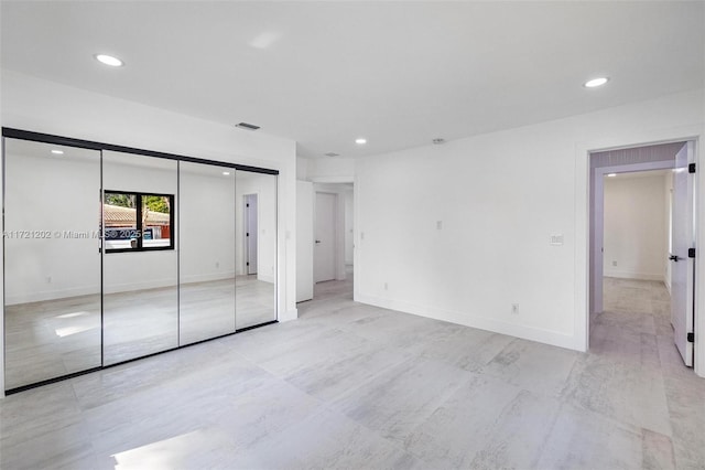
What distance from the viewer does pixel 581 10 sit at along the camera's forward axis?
1.76m

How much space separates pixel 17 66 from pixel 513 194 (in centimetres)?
497

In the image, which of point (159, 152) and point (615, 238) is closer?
point (159, 152)

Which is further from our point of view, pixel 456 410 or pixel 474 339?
pixel 474 339

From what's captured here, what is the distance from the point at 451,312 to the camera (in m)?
4.51

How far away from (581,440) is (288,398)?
2055mm

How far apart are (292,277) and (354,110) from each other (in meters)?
2.52

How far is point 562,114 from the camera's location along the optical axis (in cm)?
343

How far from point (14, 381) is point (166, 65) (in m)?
2.94

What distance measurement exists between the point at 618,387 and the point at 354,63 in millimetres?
3473

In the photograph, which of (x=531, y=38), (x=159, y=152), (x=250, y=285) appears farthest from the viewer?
(x=250, y=285)

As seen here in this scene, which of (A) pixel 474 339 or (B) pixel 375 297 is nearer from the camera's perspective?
(A) pixel 474 339

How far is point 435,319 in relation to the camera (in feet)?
15.2

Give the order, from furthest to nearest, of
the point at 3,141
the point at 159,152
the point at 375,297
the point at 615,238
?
1. the point at 615,238
2. the point at 375,297
3. the point at 159,152
4. the point at 3,141

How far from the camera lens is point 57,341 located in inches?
125

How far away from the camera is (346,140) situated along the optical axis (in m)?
4.47

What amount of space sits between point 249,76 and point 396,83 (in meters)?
1.23

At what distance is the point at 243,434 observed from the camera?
6.84 feet

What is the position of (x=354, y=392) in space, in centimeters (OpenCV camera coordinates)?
(1, 131, 261)

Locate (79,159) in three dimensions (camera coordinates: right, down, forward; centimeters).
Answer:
(-263, -73, 300)

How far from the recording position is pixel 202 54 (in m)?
2.24

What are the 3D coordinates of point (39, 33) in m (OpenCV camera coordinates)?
(-2.03, -1.30, 2.01)

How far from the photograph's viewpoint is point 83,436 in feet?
6.73
